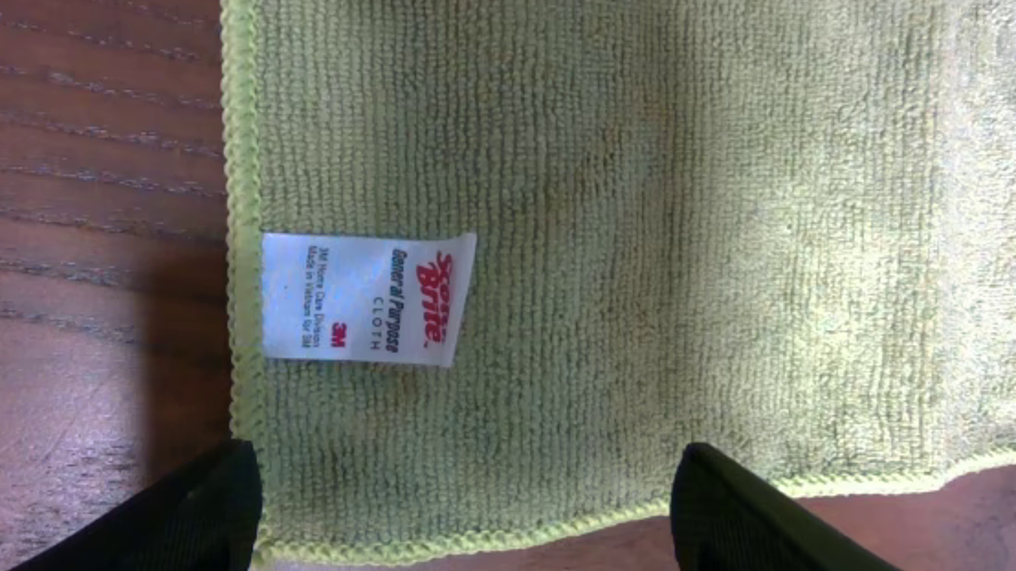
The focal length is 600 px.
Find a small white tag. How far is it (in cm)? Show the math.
Position in the image: (360, 292)
Opposite edges: (262, 291), (464, 300)
Apparent size = sqrt((464 - 262)^2 + (300 - 291)^2) = 202 px
Physical size: about 3.3 cm
Distance from the camera = focal length * physical size / apparent size = 600 * 3.3 / 202 = 9.8 cm
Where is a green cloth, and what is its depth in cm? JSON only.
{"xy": [716, 118], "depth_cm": 11.6}
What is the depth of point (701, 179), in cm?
11.6
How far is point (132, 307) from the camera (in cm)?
9.5
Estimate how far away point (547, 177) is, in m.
0.108
